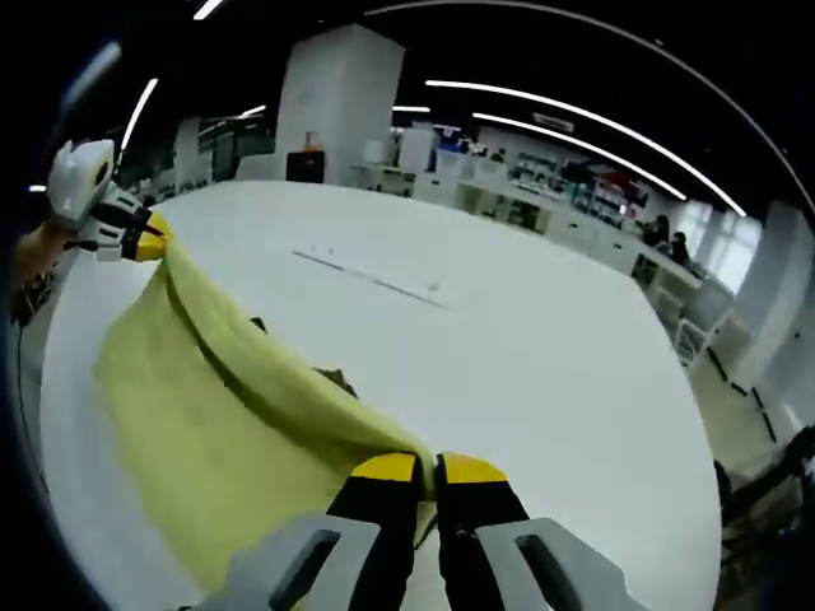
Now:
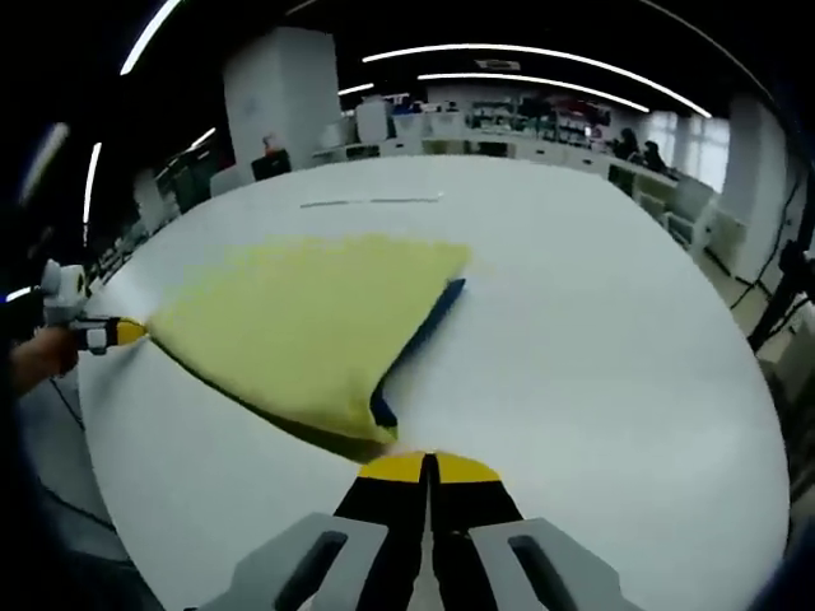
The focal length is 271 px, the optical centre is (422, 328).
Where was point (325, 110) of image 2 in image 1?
[374, 121]
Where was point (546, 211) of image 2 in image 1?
[576, 360]
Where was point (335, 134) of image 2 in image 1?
[377, 151]
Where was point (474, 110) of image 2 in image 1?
[518, 161]
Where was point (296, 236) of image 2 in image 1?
[270, 314]
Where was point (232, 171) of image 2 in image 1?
[267, 158]
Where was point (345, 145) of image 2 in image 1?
[383, 166]
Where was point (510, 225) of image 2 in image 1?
[529, 390]
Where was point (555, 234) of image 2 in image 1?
[578, 414]
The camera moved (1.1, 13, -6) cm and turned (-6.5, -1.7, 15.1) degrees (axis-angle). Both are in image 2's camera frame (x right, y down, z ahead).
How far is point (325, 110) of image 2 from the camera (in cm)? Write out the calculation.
Match in image 1: (374, 121)
Lens distortion: too large to triangulate
Estimated depth: about 228.3 cm
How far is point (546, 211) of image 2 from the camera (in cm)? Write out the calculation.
Match in image 1: (576, 360)
Lens distortion: too large to triangulate
Estimated depth: about 34.7 cm
